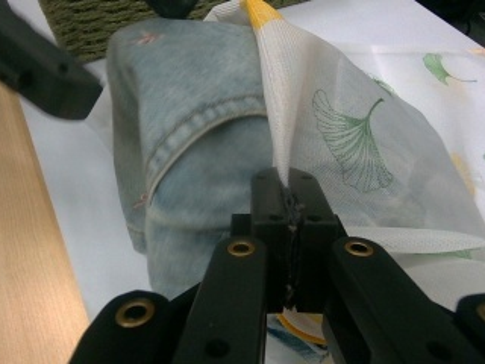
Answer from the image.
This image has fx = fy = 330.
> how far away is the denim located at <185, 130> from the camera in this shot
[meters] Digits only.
0.107
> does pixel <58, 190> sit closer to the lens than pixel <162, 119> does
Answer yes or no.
no
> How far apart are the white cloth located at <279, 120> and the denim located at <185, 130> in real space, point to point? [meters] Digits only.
0.033
